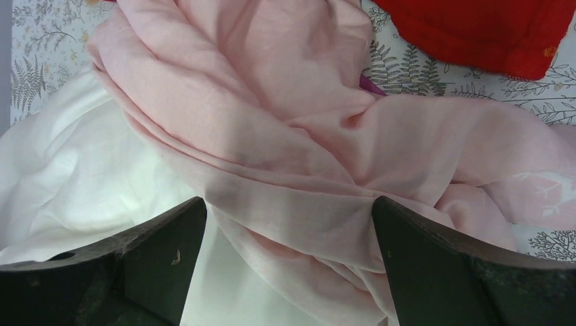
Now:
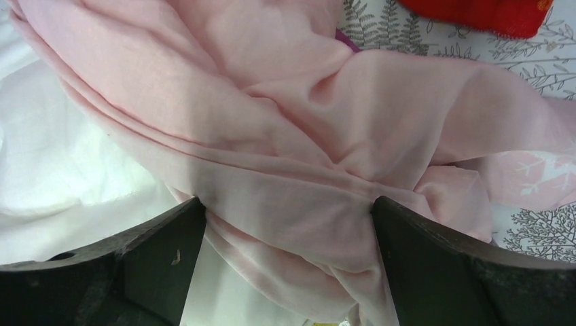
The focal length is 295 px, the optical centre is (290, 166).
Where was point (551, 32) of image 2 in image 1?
[557, 75]
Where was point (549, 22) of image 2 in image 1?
[556, 66]
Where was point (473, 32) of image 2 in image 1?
[486, 74]
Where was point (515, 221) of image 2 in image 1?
[532, 245]
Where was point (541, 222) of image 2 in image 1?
[557, 246]
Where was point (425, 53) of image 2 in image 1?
[443, 90]
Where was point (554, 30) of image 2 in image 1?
[560, 73]
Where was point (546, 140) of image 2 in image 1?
[554, 170]
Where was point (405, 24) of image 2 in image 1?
[424, 66]
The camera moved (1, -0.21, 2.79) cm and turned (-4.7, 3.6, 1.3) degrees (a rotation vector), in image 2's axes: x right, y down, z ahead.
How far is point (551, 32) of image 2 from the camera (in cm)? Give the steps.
Same point in image 1: (557, 75)
Lens distortion: small
Without the rotation = (557, 75) rotated by (4.7, -3.6, -1.3) degrees = (530, 48)
Shift in x = 530 - 551 = -21 px
Pixels from centre = 530 - 290 = 240 px
Depth = (focal length · move right - pixels from centre · move ahead) / shift = (295 · 1 - 240 · 2.79) / (-21) = (295 - 669.6) / (-21) = -374.6 / (-21) = 17.8 cm
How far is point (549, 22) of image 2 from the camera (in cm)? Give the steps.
Same point in image 1: (556, 66)
Lens distortion: small
Without the rotation = (556, 66) rotated by (4.7, -3.6, -1.3) degrees = (529, 39)
Shift in x = 529 - 549 = -20 px
Pixels from centre = 529 - 290 = 239 px
Depth = (focal length · move right - pixels from centre · move ahead) / shift = (295 · 1 - 239 · 2.79) / (-20) = (295 - 666.81) / (-20) = -371.81 / (-20) = 18.6 cm
